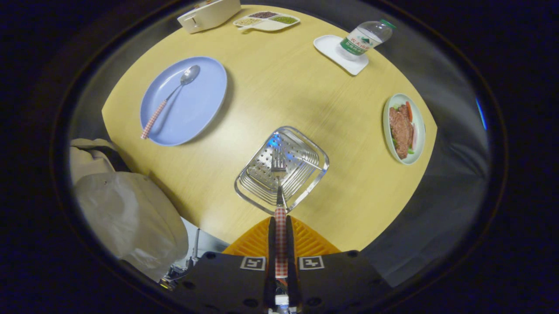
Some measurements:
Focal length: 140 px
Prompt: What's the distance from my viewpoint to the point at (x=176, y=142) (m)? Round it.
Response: About 0.21 meters from the camera.

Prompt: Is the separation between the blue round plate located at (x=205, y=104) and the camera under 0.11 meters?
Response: no

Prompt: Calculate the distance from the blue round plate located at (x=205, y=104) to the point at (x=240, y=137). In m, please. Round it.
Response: Close to 0.10 meters.

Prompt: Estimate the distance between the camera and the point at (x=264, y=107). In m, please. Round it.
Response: The depth is 0.24 meters.

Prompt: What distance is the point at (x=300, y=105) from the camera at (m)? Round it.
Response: About 0.24 meters from the camera.

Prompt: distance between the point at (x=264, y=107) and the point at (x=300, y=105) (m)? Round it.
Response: Around 0.07 meters.

